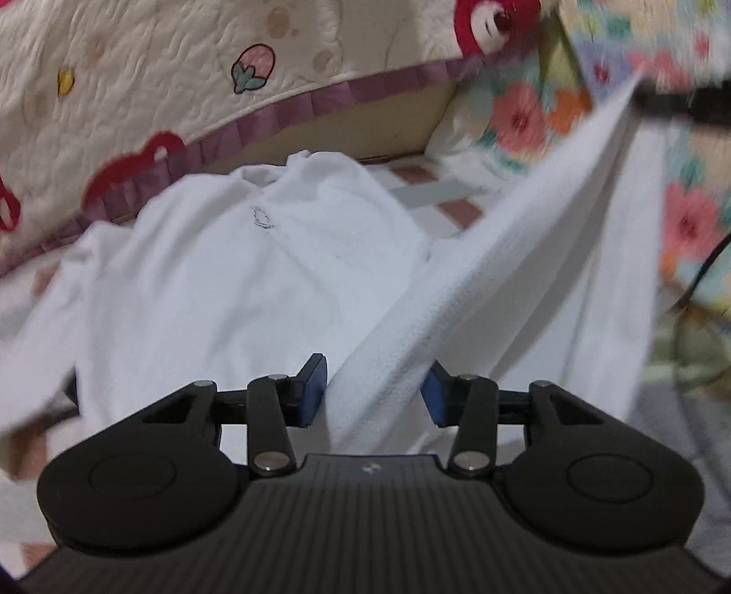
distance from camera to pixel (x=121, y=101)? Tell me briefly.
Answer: Pixel (x=121, y=101) sits about 329 millimetres away.
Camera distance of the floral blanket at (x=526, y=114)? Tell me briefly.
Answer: 580 millimetres.
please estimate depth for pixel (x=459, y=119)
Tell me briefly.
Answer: Looks like 576 millimetres.
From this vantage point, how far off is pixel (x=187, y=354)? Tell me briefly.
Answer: Its depth is about 255 millimetres.
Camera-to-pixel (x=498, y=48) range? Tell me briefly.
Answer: Approximately 469 millimetres.
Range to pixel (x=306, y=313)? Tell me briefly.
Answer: About 299 millimetres.
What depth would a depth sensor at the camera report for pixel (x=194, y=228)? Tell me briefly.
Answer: Its depth is about 381 millimetres.
